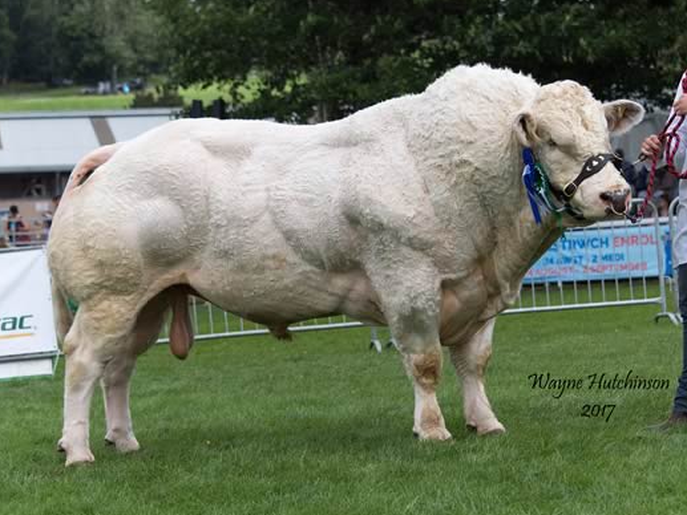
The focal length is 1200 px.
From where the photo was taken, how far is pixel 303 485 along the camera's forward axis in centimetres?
625

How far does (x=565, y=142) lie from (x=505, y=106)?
575mm

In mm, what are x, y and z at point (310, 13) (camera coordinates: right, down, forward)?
(-566, -4158, 20518)

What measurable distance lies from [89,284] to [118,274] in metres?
0.20

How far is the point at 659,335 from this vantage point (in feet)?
41.2

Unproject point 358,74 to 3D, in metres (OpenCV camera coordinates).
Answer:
(0.25, -3.12, 20.53)

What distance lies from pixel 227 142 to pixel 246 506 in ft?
8.60

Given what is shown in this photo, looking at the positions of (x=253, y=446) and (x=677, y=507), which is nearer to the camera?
(x=677, y=507)

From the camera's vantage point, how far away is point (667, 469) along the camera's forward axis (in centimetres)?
592

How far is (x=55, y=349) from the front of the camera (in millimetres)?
12940

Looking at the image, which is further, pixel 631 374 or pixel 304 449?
pixel 631 374

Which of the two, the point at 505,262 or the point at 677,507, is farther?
the point at 505,262

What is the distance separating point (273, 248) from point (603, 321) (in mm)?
8151

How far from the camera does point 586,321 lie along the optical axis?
48.0 feet

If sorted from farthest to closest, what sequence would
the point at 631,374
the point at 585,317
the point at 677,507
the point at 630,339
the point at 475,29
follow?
the point at 475,29 → the point at 585,317 → the point at 630,339 → the point at 631,374 → the point at 677,507

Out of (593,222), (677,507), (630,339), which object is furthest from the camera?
(630,339)

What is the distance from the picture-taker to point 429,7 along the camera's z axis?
20.8 m

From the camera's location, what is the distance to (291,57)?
72.5 feet

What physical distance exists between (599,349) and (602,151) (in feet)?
17.4

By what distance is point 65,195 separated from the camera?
777 cm

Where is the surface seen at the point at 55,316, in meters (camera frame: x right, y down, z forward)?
(-1.93, 0.40, 8.09)

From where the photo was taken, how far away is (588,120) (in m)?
6.59

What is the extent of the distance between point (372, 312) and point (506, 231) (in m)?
0.98
